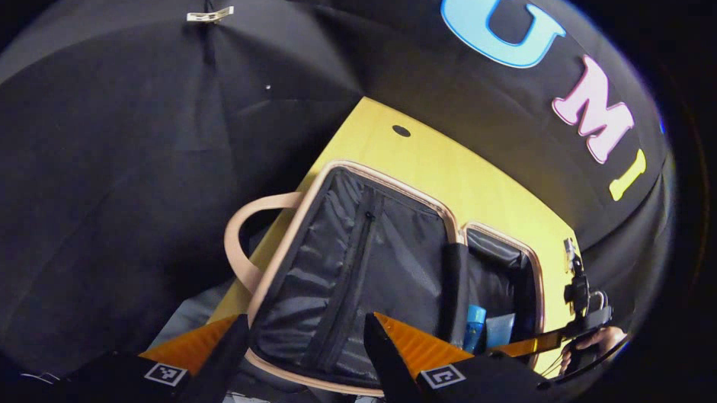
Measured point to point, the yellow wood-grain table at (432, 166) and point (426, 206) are 245 millimeters apart.
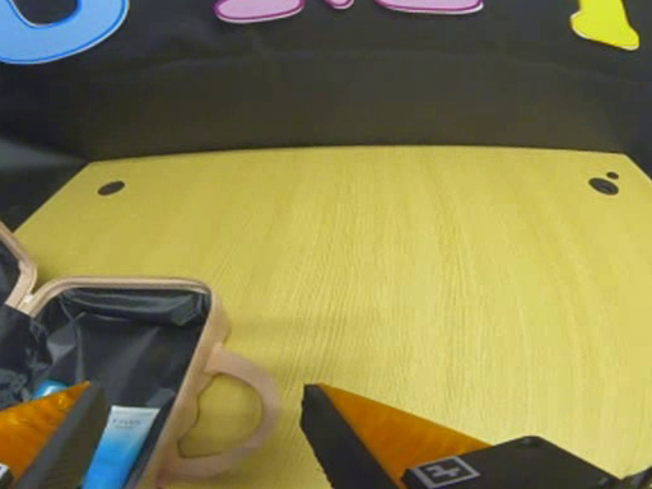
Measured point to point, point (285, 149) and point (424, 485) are 678 millimeters apart.
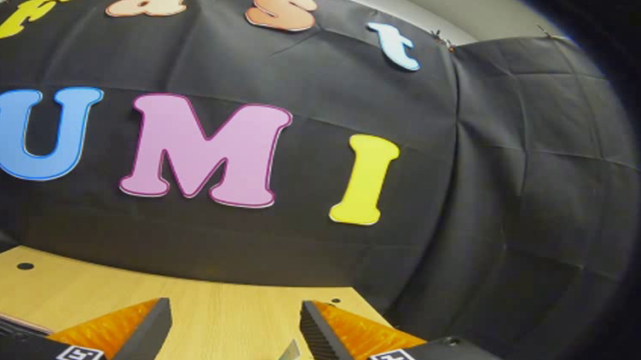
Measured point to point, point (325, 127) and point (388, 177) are 264 millimeters apart.
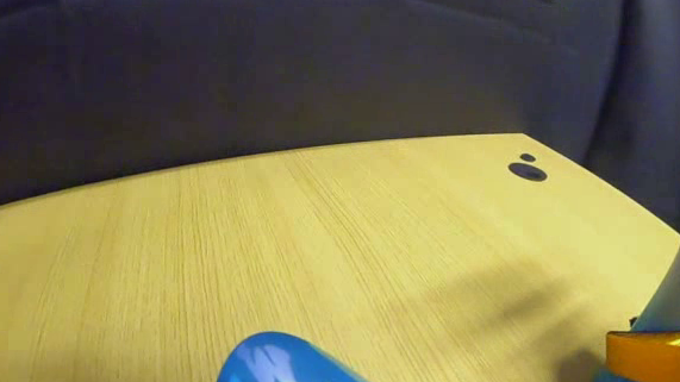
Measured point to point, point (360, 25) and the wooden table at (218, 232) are 290 millimeters apart.
